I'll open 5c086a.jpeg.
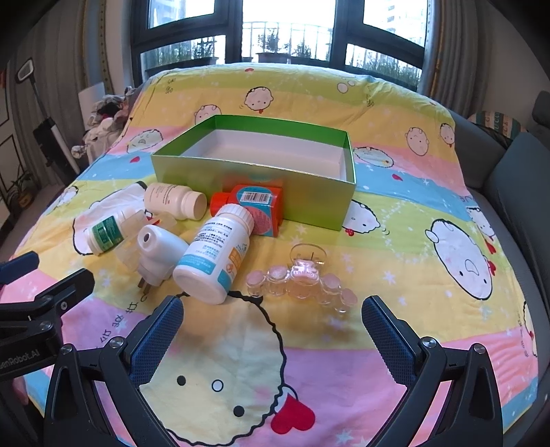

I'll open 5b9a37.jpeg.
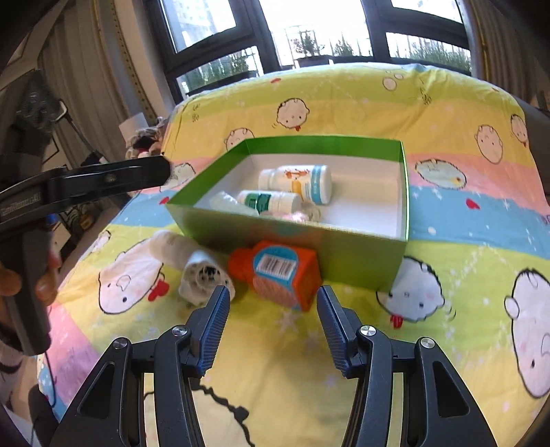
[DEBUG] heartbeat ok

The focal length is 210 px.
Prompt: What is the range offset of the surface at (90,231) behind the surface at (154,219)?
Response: 44.8 inches

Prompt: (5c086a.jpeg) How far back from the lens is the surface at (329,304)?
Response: 7.4 inches

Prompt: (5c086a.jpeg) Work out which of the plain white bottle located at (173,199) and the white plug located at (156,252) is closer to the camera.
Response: The white plug

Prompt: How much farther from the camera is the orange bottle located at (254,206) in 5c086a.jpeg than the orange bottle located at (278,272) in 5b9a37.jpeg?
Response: 2.3 inches

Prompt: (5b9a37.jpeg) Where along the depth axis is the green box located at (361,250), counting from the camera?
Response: 5.9 inches

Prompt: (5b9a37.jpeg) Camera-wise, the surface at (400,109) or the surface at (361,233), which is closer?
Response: The surface at (361,233)

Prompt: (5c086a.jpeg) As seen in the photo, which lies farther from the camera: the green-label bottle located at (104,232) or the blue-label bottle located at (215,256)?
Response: The green-label bottle

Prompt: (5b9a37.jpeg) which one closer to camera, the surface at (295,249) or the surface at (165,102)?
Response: The surface at (295,249)

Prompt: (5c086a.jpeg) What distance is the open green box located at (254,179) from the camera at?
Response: 9.5 inches

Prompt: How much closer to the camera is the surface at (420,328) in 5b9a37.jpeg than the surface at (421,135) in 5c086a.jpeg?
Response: 11.8 inches

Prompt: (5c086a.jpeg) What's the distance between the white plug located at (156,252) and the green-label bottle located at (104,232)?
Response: 4.5 inches

